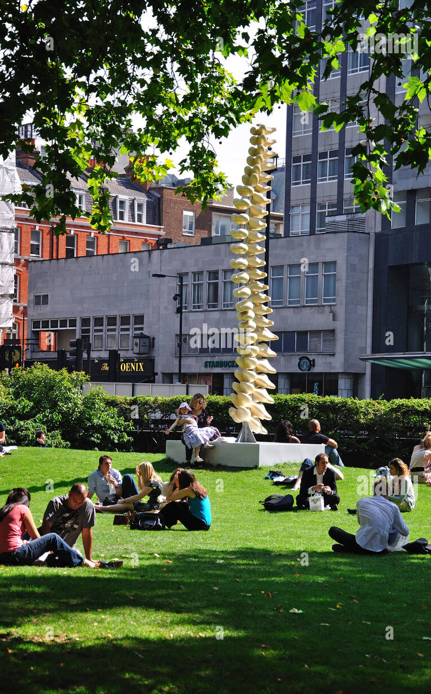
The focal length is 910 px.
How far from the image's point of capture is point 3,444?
23610mm

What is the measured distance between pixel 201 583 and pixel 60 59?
20.6 feet

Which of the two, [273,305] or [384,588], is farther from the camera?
[273,305]

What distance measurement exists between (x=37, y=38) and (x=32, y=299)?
65.2 metres

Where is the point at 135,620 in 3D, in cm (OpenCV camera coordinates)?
(-67, 229, 758)

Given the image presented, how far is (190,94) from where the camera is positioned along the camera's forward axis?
15.5m

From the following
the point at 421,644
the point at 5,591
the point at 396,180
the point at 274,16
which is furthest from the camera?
the point at 396,180

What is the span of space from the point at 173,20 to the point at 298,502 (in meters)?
8.89

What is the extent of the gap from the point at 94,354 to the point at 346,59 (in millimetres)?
28556

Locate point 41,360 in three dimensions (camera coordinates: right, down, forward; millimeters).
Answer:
(-14014, 1053, 73261)

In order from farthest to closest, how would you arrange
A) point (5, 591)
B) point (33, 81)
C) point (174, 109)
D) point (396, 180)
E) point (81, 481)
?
point (396, 180), point (81, 481), point (174, 109), point (33, 81), point (5, 591)

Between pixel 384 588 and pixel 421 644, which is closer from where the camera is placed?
pixel 421 644

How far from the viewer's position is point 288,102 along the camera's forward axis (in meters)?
11.7

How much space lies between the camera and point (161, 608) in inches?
320

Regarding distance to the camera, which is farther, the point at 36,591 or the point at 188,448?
the point at 188,448

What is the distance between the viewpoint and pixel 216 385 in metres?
61.7

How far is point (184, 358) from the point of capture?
208 feet

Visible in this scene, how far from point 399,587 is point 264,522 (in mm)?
6151

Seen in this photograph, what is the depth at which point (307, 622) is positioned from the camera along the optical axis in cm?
785

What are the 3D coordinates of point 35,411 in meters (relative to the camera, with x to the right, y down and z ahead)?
(-5.35, 1.91, 27.04)

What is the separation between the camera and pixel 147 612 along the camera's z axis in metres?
7.92

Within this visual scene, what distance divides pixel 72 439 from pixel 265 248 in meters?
8.30

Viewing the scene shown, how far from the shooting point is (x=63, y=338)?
7473cm
